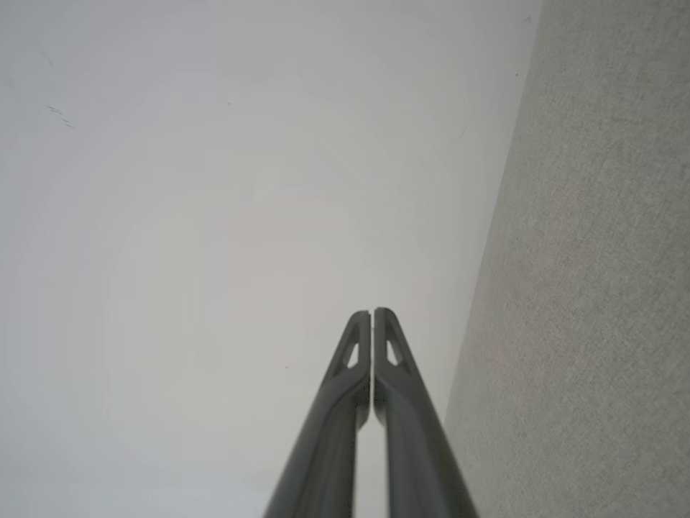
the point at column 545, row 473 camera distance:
0.24 m.
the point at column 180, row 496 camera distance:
0.76 m.
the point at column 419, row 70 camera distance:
0.47 m.
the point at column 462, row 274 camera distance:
0.57 m.
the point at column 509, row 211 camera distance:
0.34 m.
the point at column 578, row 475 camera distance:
0.21 m.
